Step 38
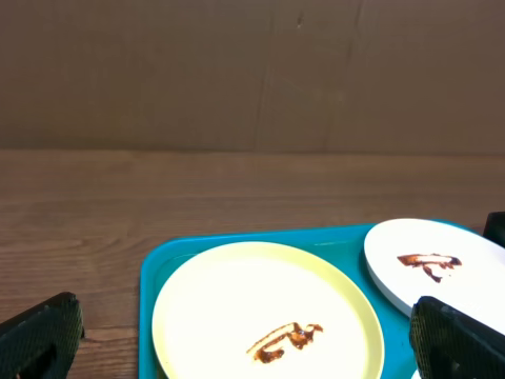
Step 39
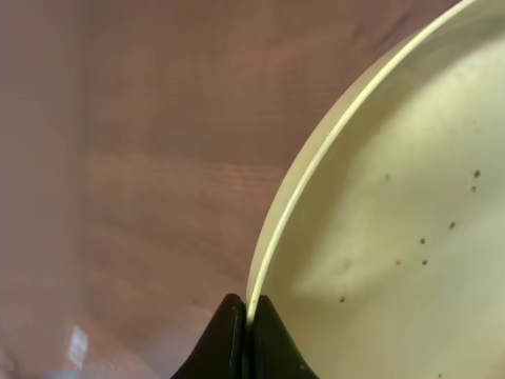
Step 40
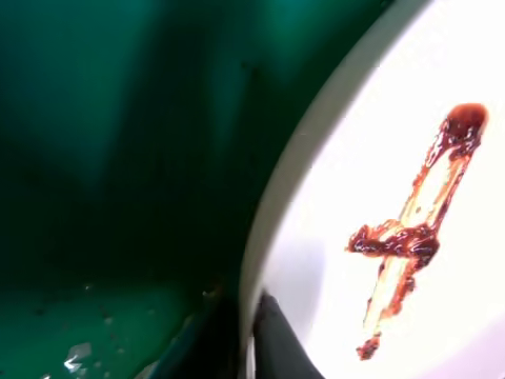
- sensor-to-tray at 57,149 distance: 0.07 meters
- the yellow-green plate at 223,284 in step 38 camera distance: 0.32 meters
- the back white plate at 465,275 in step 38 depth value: 0.38 meters
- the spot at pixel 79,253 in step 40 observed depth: 0.08 meters
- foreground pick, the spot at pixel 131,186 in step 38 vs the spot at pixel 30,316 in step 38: the spot at pixel 30,316 in step 38
